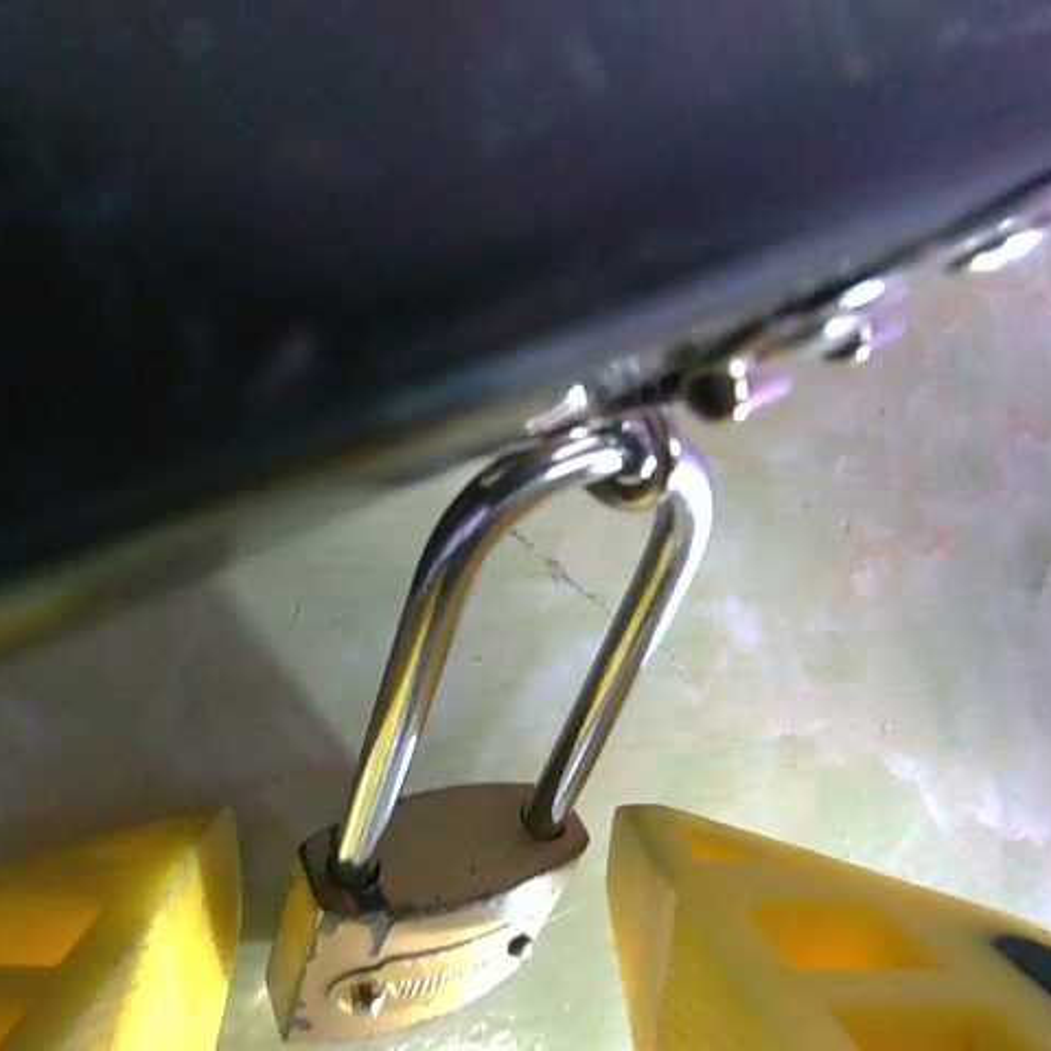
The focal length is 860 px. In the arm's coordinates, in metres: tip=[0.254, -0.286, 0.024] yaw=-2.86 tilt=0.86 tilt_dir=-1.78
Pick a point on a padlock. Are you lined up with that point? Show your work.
Padlock: at (417, 914)
Spot straight below the gripper: (421, 793)
Error right in the image ≈ -0.008 m
Error up in the image ≈ -0.009 m
Image right, in the arm's axes = (cos(yaw), sin(yaw)) = (cos(-2.86), sin(-2.86)) = (-0.961, -0.278)
Image up, in the arm's axes = (-sin(yaw), cos(yaw)) = (0.278, -0.961)
Move = error right * image right + error up * image up = -0.008 * (-0.961, -0.278) + (-0.009) * (0.278, -0.961) = (0.005, 0.011) m
Target = tip + move = (0.254, -0.286) + (0.005, 0.011) = (0.259, -0.275) m
Distance to move = sqrt(0.005^2 + 0.011^2) = 0.012 m
Lined up (within 0.02 m)? 0.012 < 0.02, so yes
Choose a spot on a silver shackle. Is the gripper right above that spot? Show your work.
Silver shackle: at (449, 609)
Spot straight below the gripper: (421, 793)
Error right in the image ≈ -0.014 m, ignoring height (the point only appears right of the landing spot because of the viewpoint)
Error up in the image ≈ 0.017 m
Image right, in the arm's axes = (cos(yaw), sin(yaw)) = (cos(-2.86), sin(-2.86)) = (-0.961, -0.278)
Image up, in the arm's axes = (-sin(yaw), cos(yaw)) = (0.278, -0.961)
Move = error right * image right + error up * image up = -0.014 * (-0.961, -0.278) + 0.017 * (0.278, -0.961) = (0.018, -0.012) m
Target = tip + move = (0.254, -0.286) + (0.018, -0.012) = (0.272, -0.298) m
Distance to move = sqrt(0.018^2 + (-0.012)^2) = 0.022 m
Lined up (within 0.02 m)? 0.022 >= 0.02, so no
